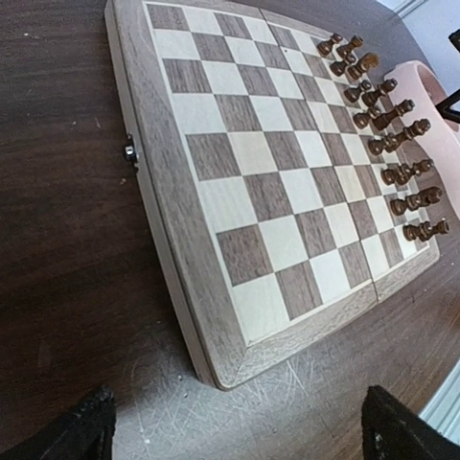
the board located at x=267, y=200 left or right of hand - right
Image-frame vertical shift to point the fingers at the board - up
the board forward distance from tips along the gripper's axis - 12.9 cm
